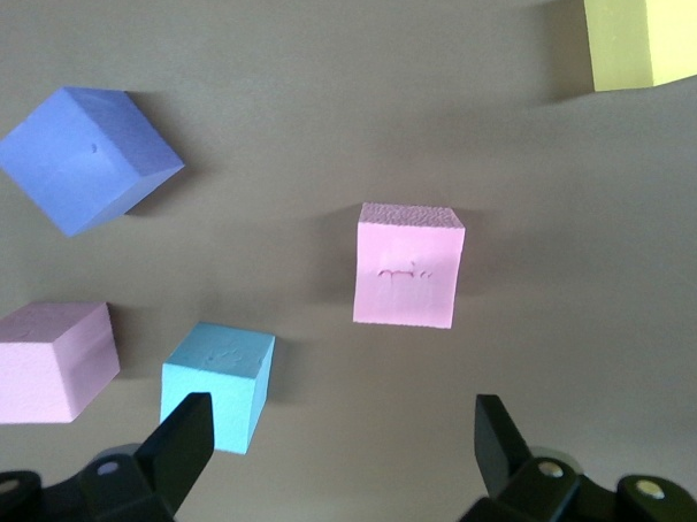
Q: With y growing downward, would a filter keeping objects whose y is smaller than the y of the small pink matte foam cube @ (410,245) keep the purple block @ (87,156)?
A: Yes
Q: Which would a vertical shutter slit moving right-to-left across the frame expose last, the yellow block @ (660,24) or the purple block @ (87,156)?
A: The purple block
Q: To wedge a folded napkin into the gap between the yellow block @ (660,24) and the purple block @ (87,156), which side of the purple block @ (87,156) should it go against, from the camera's view: left or right?
A: Right
Q: Zoomed in at the top of this image and scrolling down, which of the small pink matte foam cube @ (410,245) or the yellow block @ (660,24) comes into view first?
A: The yellow block
Q: Which of left or right would make the claim 'the pink block @ (58,346) isn't on the gripper's ___' the truth, judging by the camera view?
A: Right
Q: If you rotated this photo by 180 degrees, would the yellow block @ (660,24) be the higher of the two, compared with the purple block @ (87,156)?
A: No
